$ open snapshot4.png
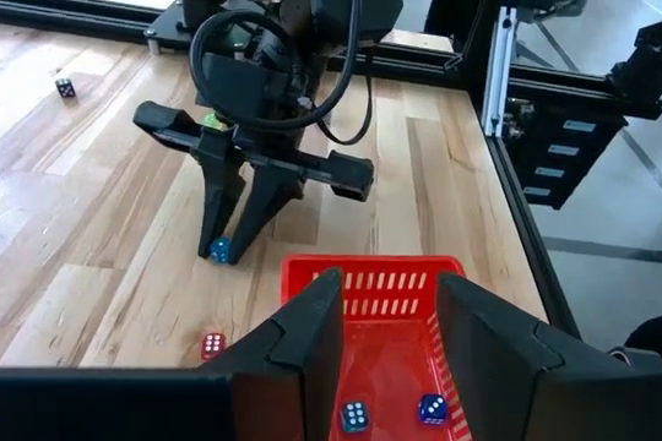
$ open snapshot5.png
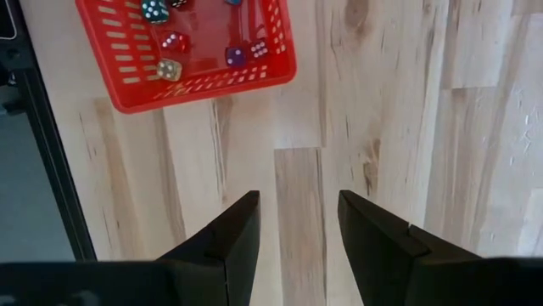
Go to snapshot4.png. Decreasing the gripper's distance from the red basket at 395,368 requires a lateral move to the right.
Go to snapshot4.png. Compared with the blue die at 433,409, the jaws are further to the left in the image.
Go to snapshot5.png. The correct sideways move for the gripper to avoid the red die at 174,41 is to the right.
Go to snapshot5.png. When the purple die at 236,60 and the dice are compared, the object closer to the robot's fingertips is the purple die.
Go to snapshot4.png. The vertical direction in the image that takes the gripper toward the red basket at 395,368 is down.
